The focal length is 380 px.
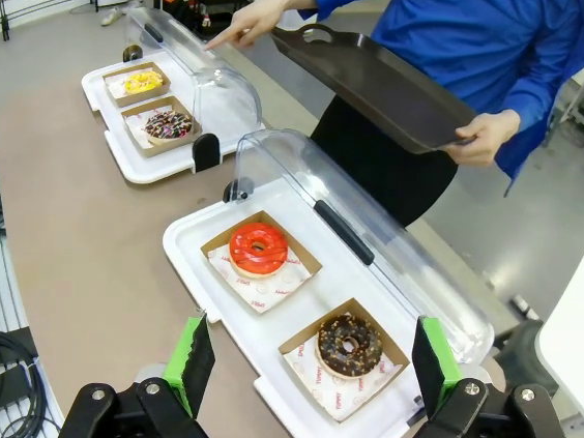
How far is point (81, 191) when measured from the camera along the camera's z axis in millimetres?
623

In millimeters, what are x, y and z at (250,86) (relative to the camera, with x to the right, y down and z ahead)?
(-78, -244, 662)

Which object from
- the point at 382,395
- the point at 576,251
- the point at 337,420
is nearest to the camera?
the point at 337,420

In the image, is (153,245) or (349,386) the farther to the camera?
(153,245)

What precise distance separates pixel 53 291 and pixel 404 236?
519mm

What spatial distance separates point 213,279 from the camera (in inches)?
21.61

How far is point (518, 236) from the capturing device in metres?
2.09

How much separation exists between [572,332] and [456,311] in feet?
1.60

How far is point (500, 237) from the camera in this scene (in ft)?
6.74

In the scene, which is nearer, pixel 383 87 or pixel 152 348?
pixel 152 348

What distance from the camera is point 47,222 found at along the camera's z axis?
1.860ft

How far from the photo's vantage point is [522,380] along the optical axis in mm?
1094

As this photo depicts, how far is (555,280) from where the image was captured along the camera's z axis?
75.10 inches

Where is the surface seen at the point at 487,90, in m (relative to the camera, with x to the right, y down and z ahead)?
(0.395, -0.263, 0.663)

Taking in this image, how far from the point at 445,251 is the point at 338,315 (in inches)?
61.01

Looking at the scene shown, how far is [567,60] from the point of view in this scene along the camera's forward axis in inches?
21.40

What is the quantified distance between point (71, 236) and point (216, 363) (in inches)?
12.88

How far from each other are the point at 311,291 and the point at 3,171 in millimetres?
670

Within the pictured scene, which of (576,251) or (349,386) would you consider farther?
(576,251)

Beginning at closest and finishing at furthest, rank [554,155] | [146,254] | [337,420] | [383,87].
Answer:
[337,420], [146,254], [383,87], [554,155]

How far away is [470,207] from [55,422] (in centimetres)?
230.9

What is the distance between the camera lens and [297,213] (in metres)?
0.66

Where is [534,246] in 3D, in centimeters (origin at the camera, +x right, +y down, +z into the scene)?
(155.4, 17.8, 205.4)
